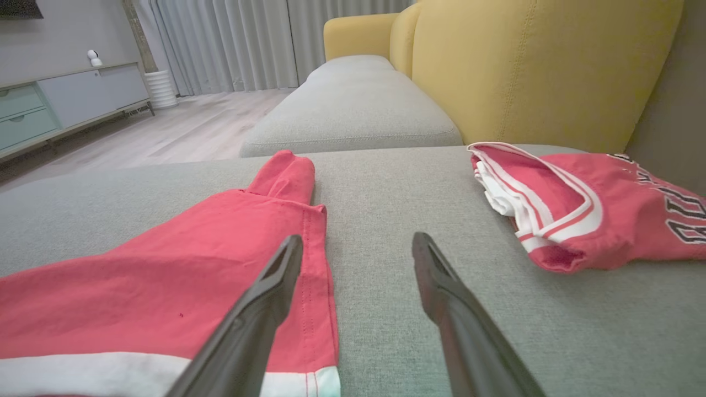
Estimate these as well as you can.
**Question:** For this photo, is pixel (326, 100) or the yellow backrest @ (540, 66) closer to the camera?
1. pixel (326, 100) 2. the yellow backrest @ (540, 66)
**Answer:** 2.

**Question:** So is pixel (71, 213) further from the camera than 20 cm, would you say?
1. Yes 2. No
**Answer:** 1.

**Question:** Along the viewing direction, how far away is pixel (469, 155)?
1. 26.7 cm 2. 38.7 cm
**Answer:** 2.

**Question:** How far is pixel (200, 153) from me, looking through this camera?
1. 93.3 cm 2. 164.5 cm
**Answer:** 2.

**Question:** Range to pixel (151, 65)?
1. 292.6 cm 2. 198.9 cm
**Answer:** 1.

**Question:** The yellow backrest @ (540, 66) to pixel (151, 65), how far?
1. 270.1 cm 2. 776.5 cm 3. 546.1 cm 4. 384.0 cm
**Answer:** 4.

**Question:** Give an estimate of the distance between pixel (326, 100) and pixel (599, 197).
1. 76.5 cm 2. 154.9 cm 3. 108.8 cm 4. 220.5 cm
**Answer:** 1.

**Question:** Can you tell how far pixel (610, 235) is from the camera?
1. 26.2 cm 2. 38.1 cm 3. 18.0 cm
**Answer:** 3.

